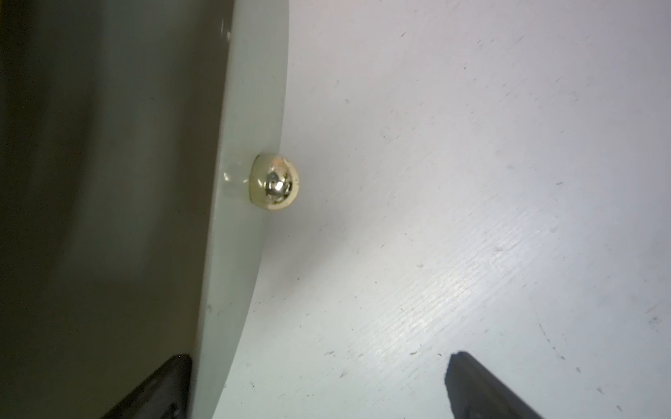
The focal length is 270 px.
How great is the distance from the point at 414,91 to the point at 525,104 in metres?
0.065

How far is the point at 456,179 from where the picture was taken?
0.172 meters

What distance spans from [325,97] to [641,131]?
186 mm

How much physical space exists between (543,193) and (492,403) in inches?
5.57

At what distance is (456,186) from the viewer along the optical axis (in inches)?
6.76

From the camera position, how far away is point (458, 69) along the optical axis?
167 millimetres

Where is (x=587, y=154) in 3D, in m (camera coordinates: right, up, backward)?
(0.149, 0.031, -0.169)

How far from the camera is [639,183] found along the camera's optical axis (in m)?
0.170

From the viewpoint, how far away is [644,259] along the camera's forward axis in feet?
0.569

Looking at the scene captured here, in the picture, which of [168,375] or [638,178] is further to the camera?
[638,178]

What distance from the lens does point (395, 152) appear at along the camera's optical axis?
0.171 meters

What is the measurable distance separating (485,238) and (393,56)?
11.8 cm

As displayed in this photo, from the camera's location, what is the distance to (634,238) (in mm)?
172

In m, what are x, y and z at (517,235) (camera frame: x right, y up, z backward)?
(0.111, -0.015, -0.173)

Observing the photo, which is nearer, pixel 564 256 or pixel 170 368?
pixel 170 368

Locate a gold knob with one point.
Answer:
[275, 184]

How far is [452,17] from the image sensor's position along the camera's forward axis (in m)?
0.165
